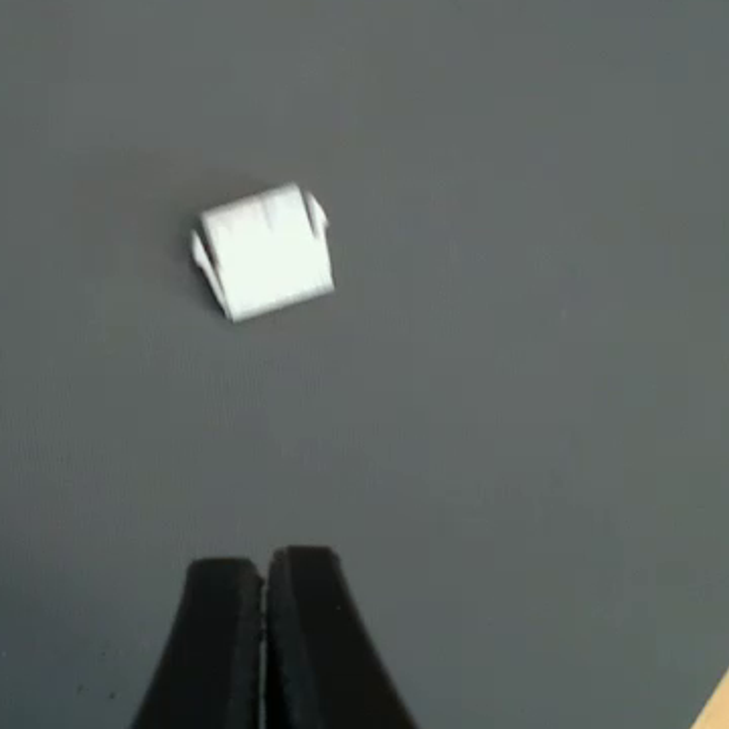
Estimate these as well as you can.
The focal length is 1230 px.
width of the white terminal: 1.1 in
